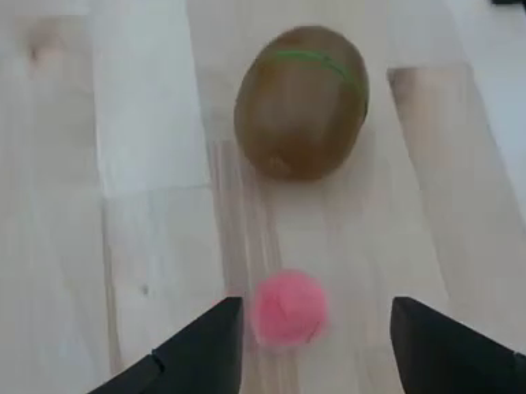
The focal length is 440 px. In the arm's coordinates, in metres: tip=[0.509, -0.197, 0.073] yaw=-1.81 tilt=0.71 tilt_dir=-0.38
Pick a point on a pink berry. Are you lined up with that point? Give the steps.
Pink berry: pixel (288, 308)
Spot straight below the gripper: (290, 348)
Error right in the image ≈ -0.002 m
Error up in the image ≈ 0.012 m
Image right, in the arm's axes = (cos(yaw), sin(yaw)) = (cos(-1.81), sin(-1.81)) = (-0.237, -0.972)
Image up, in the arm's axes = (-sin(yaw), cos(yaw)) = (0.972, -0.237)
Move = error right × image right + error up × image up = -0.002 × (-0.237, -0.972) + 0.012 × (0.972, -0.237) = (0.012, -0.001) m
New position = tip + move = (0.509, -0.197) + (0.012, -0.001) = (0.521, -0.198) m
Distance to move = √(0.012² + (-0.001)²) = 0.012 m
Lined up (within 0.02 m)? 0.012 < 0.02, so yes
